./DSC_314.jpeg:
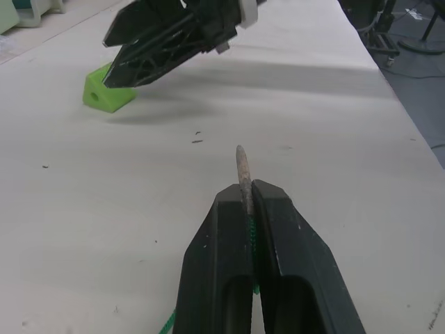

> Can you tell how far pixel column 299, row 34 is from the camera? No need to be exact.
37 cm
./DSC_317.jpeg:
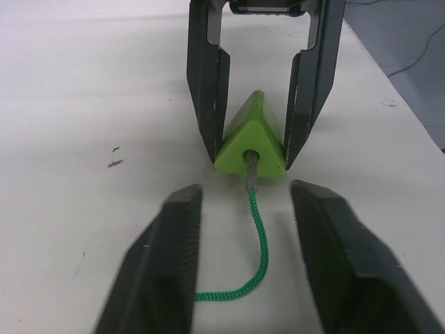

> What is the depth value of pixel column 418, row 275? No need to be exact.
10 cm
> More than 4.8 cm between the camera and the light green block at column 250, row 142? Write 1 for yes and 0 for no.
1
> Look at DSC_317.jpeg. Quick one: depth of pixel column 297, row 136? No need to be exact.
11 cm
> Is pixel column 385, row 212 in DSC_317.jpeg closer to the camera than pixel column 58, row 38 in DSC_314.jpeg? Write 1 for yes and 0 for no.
1
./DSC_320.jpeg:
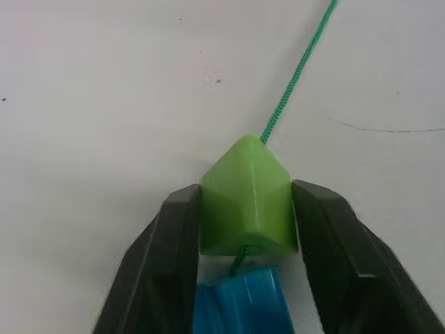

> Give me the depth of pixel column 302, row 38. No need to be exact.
12 cm
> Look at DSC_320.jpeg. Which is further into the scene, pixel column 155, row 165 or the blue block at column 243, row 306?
Pixel column 155, row 165
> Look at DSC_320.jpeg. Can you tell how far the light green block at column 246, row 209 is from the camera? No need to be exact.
8 cm
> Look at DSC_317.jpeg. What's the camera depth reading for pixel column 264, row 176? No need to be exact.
12 cm
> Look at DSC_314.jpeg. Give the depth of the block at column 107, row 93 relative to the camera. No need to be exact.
21 cm
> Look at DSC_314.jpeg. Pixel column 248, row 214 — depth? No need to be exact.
8 cm
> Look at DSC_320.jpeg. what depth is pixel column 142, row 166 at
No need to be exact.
12 cm
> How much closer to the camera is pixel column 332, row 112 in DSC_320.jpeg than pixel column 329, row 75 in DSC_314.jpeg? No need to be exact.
17 cm
